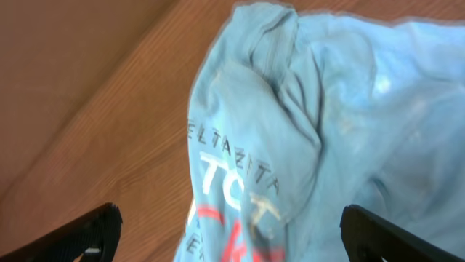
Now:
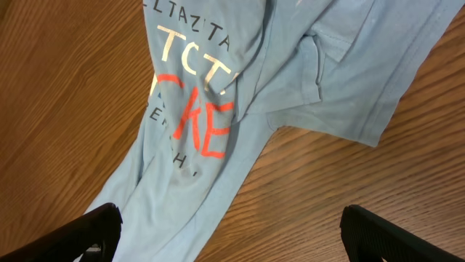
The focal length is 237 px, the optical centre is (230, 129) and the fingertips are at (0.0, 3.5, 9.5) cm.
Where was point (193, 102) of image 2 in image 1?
[235, 241]
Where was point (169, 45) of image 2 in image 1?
[211, 176]
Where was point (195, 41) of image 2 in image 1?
[238, 175]
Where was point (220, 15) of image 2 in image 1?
[268, 158]
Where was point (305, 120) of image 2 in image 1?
out of view
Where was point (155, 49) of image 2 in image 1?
[197, 178]
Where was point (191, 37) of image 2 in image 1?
[234, 171]
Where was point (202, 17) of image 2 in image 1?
[247, 156]
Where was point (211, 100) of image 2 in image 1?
[257, 246]
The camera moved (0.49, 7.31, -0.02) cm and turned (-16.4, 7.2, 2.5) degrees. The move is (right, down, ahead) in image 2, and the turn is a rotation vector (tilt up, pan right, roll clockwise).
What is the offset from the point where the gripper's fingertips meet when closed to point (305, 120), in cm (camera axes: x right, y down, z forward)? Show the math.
Same point in image 1: out of view, so can't triangulate
Estimated depth ~ 22.4 cm
Right of the camera = (x - centre x) * depth / focal length = (305 - 230) * 22.4 / 237 = 7.1 cm
Down from the camera = (y - centre y) * depth / focal length = (120 - 129) * 22.4 / 237 = -0.9 cm
From the fingertips = (right, down, depth) - fingertips = (7.1, -0.9, 22.4) - (0.0, 3.5, 9.5) = (7.1, -4.4, 12.9) cm
Would the fingertips close on that exact spot? no
